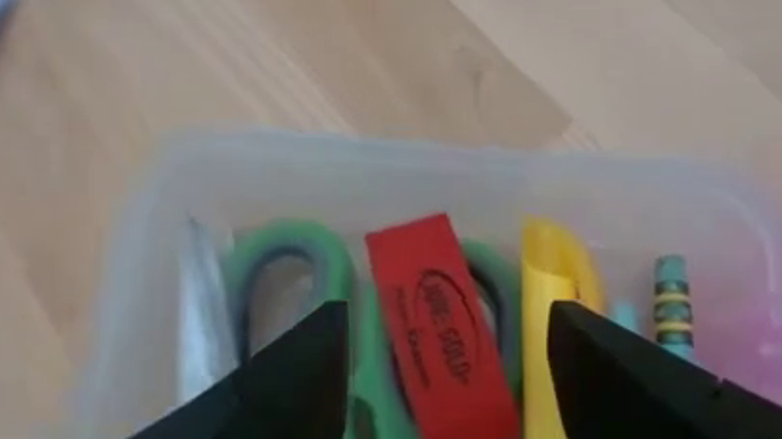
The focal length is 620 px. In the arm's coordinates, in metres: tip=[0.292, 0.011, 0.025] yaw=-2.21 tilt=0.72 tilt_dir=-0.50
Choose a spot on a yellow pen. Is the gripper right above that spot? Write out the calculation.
Yellow pen: at (562, 278)
Going straight down, the gripper lands at: (451, 340)
Gap right in the picture ~ 0.023 m
Gap up in the picture ~ 0.012 m
Picture right, in the arm's axes = (cos(yaw), sin(yaw)) = (cos(-2.21), sin(-2.21)) = (-0.597, -0.803)
Picture up, in the arm's axes = (-sin(yaw), cos(yaw)) = (0.803, -0.597)
Move = gap right * picture right + gap up * picture up = 0.023 * (-0.597, -0.803) + 0.012 * (0.803, -0.597) = (-0.004, -0.026) m
Goal = tip + move = (0.292, 0.011) + (-0.004, -0.026) = (0.288, -0.015) m
Distance to move = sqrt((-0.004)**2 + (-0.026)**2) = 0.026 m
Lined up (within 0.02 m)? 0.026 >= 0.02, so no
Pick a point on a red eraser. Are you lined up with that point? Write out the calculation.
Red eraser: at (451, 370)
Going straight down, the gripper lands at: (451, 340)
Gap right in the picture ~ 0.000 m
Gap up in the picture ~ -0.006 m
Picture right, in the arm's axes = (cos(yaw), sin(yaw)) = (cos(-2.21), sin(-2.21)) = (-0.597, -0.803)
Picture up, in the arm's axes = (-sin(yaw), cos(yaw)) = (0.803, -0.597)
Move = gap right * picture right + gap up * picture up = 0.000 * (-0.597, -0.803) + (-0.006) * (0.803, -0.597) = (-0.005, 0.004) m
Goal = tip + move = (0.292, 0.011) + (-0.005, 0.004) = (0.287, 0.015) m
Distance to move = sqrt((-0.005)**2 + 0.004**2) = 0.006 m
Lined up (within 0.02 m)? 0.006 < 0.02, so yes
